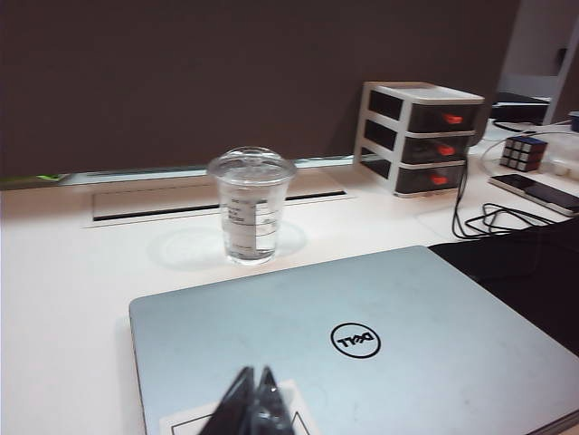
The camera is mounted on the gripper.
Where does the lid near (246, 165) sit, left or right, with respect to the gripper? Left.
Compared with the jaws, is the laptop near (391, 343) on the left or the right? Right.
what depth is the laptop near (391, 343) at 32.8 cm.
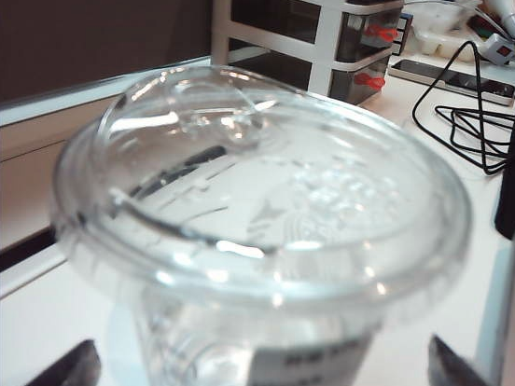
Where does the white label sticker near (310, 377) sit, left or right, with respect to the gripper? Right.
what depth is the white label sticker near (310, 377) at 9.3 cm.
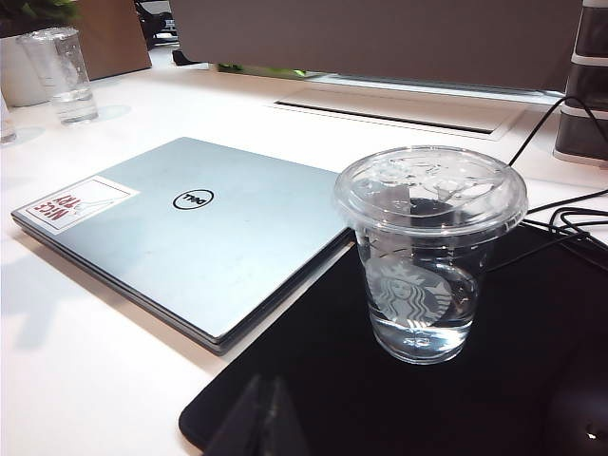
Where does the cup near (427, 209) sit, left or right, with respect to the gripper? Right.
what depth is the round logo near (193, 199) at 43.2 cm.
